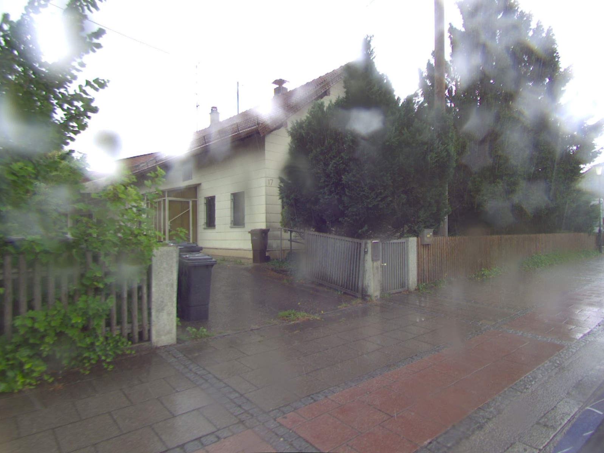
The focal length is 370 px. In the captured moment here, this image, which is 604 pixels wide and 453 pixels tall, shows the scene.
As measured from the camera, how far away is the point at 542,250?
12898 mm

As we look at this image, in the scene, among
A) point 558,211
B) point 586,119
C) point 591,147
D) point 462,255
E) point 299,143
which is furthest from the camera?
point 558,211

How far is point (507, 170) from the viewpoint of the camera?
485 inches

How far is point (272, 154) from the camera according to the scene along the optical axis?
38.1 feet

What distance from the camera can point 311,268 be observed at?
8.24 m

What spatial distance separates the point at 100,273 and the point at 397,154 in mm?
5676

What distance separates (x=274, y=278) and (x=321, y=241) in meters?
1.49

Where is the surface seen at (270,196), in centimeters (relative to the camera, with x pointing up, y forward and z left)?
(90, 1148, 98)

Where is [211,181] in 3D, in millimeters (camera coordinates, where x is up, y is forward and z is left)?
(1591, 13828, 3342)

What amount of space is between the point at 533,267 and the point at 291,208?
7890mm

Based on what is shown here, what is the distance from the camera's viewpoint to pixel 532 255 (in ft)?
40.3

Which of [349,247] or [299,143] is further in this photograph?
[299,143]

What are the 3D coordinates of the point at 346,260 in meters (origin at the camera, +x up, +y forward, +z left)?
(-0.63, 7.26, -0.86)

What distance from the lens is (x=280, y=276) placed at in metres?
8.63

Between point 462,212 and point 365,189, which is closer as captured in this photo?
point 365,189

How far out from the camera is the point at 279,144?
11.8 m

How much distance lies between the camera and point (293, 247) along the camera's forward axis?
473 inches

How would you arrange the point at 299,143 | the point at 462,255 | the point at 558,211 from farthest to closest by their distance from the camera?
the point at 558,211 > the point at 462,255 > the point at 299,143

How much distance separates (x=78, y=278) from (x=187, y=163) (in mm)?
12155

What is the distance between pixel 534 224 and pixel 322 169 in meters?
13.9

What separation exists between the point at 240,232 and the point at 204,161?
3.59 metres

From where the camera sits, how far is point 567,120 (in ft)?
44.1

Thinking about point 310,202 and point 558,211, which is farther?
point 558,211
